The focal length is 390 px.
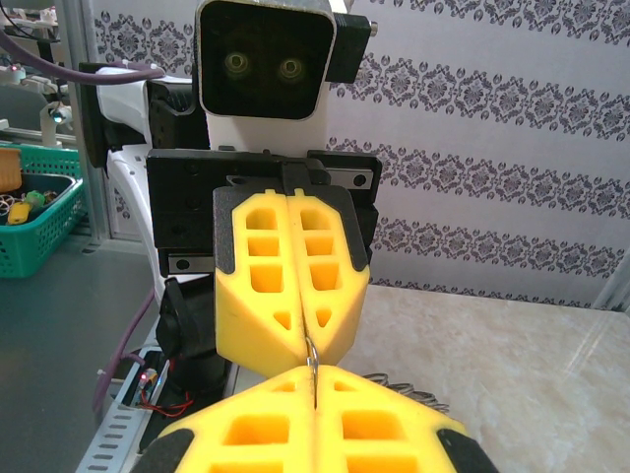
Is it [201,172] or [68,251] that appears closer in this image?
[201,172]

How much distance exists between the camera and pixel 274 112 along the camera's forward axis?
147 mm

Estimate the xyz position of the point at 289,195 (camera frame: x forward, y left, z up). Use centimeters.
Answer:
(14.4, 0.9, 1.7)

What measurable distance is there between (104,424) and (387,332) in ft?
1.274

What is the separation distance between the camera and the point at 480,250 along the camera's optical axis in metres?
0.751

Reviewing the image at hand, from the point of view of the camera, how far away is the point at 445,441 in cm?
6.0

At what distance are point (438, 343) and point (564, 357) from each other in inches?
8.08

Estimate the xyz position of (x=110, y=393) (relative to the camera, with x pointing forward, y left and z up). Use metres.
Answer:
(0.439, 0.234, -0.175)

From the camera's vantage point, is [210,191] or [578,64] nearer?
[210,191]

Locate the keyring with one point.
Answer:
(311, 357)

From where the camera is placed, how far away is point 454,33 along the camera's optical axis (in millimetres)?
568

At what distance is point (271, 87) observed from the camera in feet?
0.451

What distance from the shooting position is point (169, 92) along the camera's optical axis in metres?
0.268

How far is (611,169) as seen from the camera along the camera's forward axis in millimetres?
671

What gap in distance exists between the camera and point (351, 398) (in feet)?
0.242

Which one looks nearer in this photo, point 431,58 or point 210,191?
point 210,191

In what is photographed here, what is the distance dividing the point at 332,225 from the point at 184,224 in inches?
2.59

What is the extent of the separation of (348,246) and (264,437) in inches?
2.85
